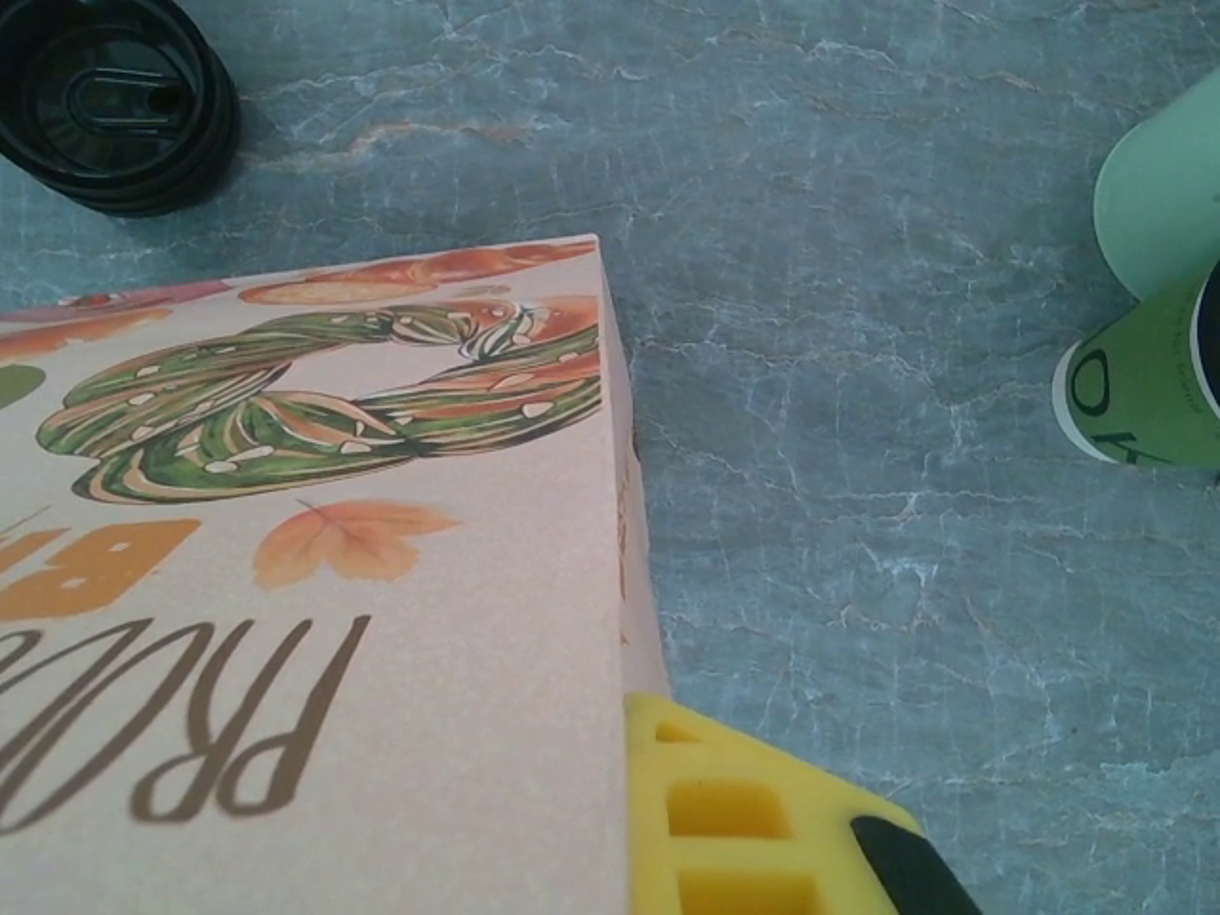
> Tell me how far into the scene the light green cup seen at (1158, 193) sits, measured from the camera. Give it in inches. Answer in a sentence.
From the viewpoint of this photo, the light green cup seen at (1158, 193) is 12.1 in away.
